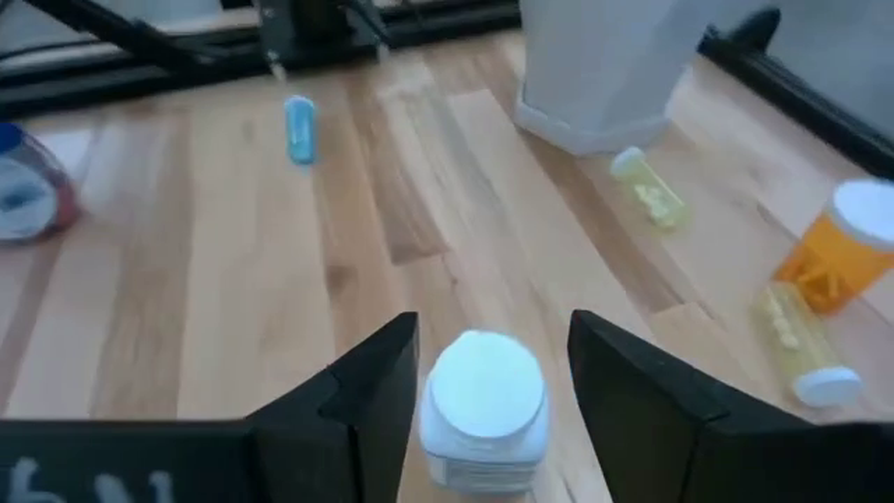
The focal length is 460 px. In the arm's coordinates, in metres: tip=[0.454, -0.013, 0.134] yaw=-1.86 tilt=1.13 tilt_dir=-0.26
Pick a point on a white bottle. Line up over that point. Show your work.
White bottle: pixel (485, 400)
Where the gripper would land: (497, 426)
Error right in the image ~ -0.004 m
Error up in the image ~ 0.008 m
Image right, in the arm's axes = (cos(yaw), sin(yaw)) = (cos(-1.86), sin(-1.86)) = (-0.285, -0.958)
Image up, in the arm's axes = (-sin(yaw), cos(yaw)) = (0.958, -0.285)
Move = error right * image right + error up * image up = -0.004 * (-0.285, -0.958) + 0.008 * (0.958, -0.285) = (0.009, 0.002) m
New position = tip + move = (0.454, -0.013) + (0.009, 0.002) = (0.463, -0.011) m
Distance to move = sqrt(0.009**2 + 0.002**2) = 0.009 m
Lined up before moving (within 0.02 m)? 0.009 < 0.02, so yes
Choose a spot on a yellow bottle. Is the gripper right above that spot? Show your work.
Yellow bottle: pixel (647, 187)
Where the gripper would land: (497, 426)
Error right in the image ~ 0.122 m
Error up in the image ~ 0.201 m
Image right, in the arm's axes = (cos(yaw), sin(yaw)) = (cos(-1.86), sin(-1.86)) = (-0.285, -0.958)
Image up, in the arm's axes = (-sin(yaw), cos(yaw)) = (0.958, -0.285)
Move = error right * image right + error up * image up = 0.122 * (-0.285, -0.958) + 0.201 * (0.958, -0.285) = (0.158, -0.174) m
New position = tip + move = (0.454, -0.013) + (0.158, -0.174) = (0.612, -0.187) m
Distance to move = sqrt(0.158**2 + (-0.174)**2) = 0.235 m
Lined up (within 0.02 m)? 0.235 >= 0.02, so no
